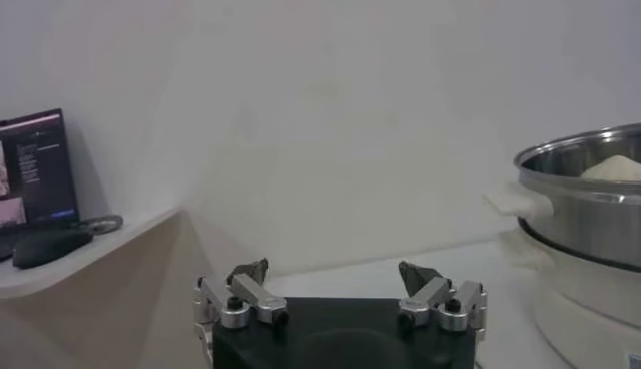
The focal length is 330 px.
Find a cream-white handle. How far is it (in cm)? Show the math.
Pixel: (517, 202)
Opposite edges: (484, 194), (552, 206)
Size in pixels = √((552 - 484)² + (206 - 194)²) = 69 px
Actual size ≈ 6.9 cm
Distance = focal length × actual size / size in pixels = 330 × 6.9 / 69 = 33.0 cm
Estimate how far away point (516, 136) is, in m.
0.639
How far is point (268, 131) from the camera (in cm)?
68.9
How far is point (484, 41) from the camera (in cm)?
61.1
